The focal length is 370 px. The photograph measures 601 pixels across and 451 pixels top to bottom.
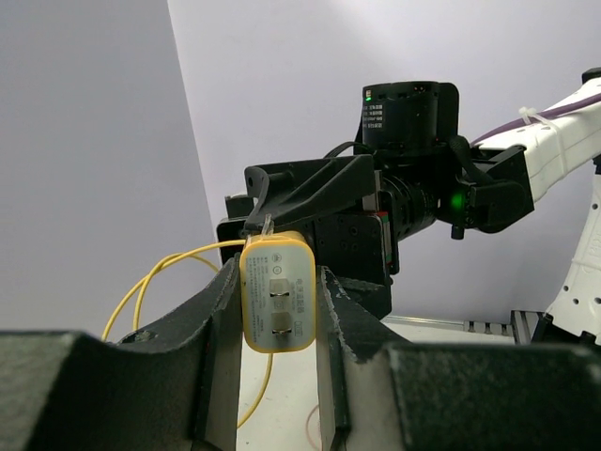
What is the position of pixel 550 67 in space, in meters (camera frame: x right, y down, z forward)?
(0.414, -0.264, 0.598)

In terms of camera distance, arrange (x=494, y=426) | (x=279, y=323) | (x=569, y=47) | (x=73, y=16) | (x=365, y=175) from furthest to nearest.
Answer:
1. (x=73, y=16)
2. (x=569, y=47)
3. (x=365, y=175)
4. (x=279, y=323)
5. (x=494, y=426)

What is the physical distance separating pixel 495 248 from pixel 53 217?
805 millimetres

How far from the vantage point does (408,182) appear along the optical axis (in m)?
0.273

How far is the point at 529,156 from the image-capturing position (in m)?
0.299

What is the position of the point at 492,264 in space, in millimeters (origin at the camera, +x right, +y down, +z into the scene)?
(390, 74, 736)

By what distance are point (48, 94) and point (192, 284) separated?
501 mm

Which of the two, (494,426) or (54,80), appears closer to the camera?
(494,426)

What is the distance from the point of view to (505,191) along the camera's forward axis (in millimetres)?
283

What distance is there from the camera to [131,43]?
0.740 metres

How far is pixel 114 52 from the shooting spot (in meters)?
0.702

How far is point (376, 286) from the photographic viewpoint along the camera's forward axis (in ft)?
0.679

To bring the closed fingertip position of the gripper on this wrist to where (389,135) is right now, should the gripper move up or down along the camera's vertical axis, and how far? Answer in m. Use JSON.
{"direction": "up", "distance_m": 0.084}

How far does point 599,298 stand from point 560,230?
1.030 feet

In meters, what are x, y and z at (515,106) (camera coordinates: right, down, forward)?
(0.376, -0.211, 0.634)

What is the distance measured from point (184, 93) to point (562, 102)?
78.2 centimetres

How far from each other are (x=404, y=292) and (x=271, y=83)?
55.2cm

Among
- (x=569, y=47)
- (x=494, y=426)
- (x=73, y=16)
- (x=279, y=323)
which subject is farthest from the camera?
(x=73, y=16)

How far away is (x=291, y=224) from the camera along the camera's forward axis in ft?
0.512

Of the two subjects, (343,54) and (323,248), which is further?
(343,54)

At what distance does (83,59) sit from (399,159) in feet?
2.097

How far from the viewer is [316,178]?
195mm

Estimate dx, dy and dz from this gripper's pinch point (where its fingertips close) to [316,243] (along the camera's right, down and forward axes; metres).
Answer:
(0.017, -0.008, 0.085)

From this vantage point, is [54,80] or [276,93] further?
[276,93]

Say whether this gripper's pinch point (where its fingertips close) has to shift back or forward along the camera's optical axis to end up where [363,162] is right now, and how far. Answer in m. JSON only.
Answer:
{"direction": "forward", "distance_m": 0.037}

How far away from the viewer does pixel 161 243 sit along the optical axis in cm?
81.4

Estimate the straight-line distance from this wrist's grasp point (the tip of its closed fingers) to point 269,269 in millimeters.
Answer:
21
